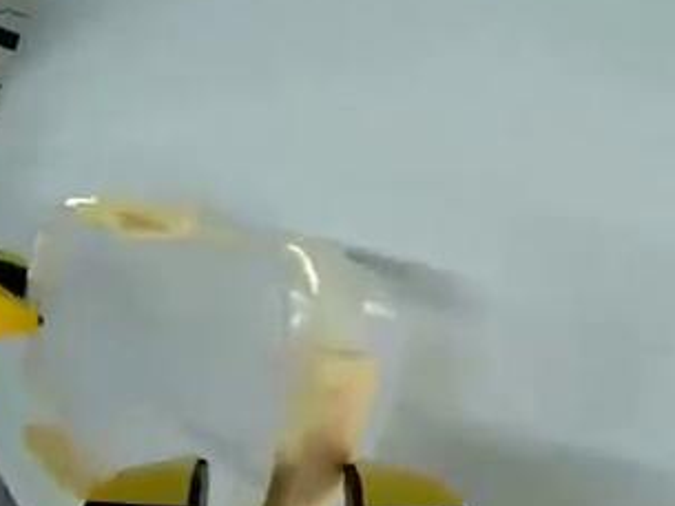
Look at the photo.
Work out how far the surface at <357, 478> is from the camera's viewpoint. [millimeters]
Approximately 102 mm.
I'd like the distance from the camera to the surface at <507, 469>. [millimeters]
Looks like 150 mm.
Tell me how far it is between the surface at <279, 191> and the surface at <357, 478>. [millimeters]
About 151 mm apart.
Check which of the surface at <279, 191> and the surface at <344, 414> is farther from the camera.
The surface at <279, 191>, by depth.
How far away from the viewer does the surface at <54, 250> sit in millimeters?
Maybe 197 mm.
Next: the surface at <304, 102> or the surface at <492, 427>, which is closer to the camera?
The nearer one is the surface at <492, 427>.
